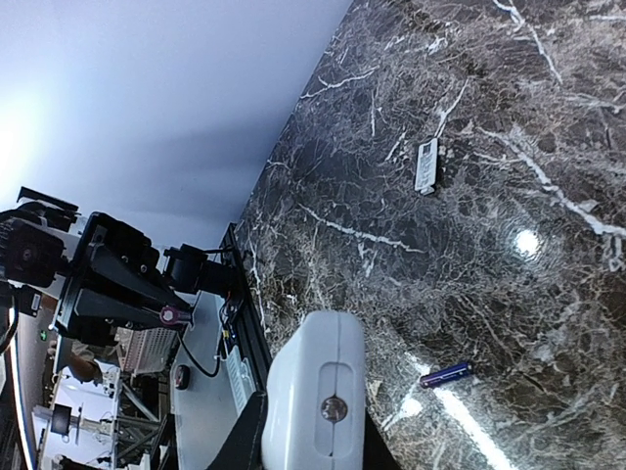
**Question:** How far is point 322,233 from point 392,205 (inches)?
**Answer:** Just about 5.0 inches.

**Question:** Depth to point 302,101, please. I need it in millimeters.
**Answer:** Around 676 millimeters.

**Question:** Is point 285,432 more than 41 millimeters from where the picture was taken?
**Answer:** Yes

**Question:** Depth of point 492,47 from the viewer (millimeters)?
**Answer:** It's about 260 millimeters away.

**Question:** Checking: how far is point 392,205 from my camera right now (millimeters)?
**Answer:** About 333 millimeters from the camera.

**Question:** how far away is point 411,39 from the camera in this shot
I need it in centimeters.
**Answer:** The camera is 38.9 centimeters from point 411,39.

